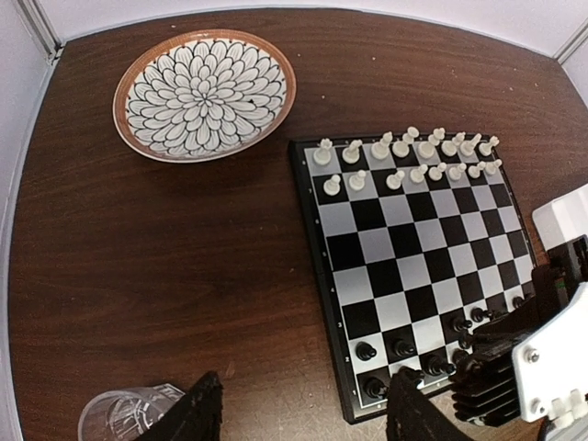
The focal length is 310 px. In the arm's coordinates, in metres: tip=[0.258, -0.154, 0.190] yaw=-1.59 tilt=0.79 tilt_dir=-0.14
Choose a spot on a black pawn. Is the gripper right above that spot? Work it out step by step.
Black pawn: at (366, 353)
Going straight down, the gripper lands at: (278, 359)
Error right in the picture ≈ 0.074 m
Error up in the picture ≈ 0.005 m
Picture right, in the arm's axes = (cos(yaw), sin(yaw)) = (cos(-1.59), sin(-1.59)) = (-0.019, -1.000)
Picture up, in the arm's axes = (-sin(yaw), cos(yaw)) = (1.000, -0.019)
Move = error right × picture right + error up × picture up = 0.074 × (-0.019, -1.000) + 0.005 × (1.000, -0.019) = (0.004, -0.074) m
Target = tip + move = (0.258, -0.154) + (0.004, -0.074) = (0.262, -0.228) m
Distance to move = √(0.004² + (-0.074)²) = 0.074 m
Lined up (within 0.02 m)? 0.074 ≥ 0.02, so no
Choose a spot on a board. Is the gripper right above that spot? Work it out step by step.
Board: at (411, 256)
Going straight down, the gripper lands at: (278, 359)
Error right in the picture ≈ 0.124 m
Error up in the picture ≈ 0.095 m
Picture right, in the arm's axes = (cos(yaw), sin(yaw)) = (cos(-1.59), sin(-1.59)) = (-0.019, -1.000)
Picture up, in the arm's axes = (-sin(yaw), cos(yaw)) = (1.000, -0.019)
Move = error right × picture right + error up × picture up = 0.124 × (-0.019, -1.000) + 0.095 × (1.000, -0.019) = (0.093, -0.126) m
Target = tip + move = (0.258, -0.154) + (0.093, -0.126) = (0.351, -0.280) m
Distance to move = √(0.093² + (-0.126)²) = 0.157 m
Lined up (within 0.02 m)? 0.157 ≥ 0.02, so no
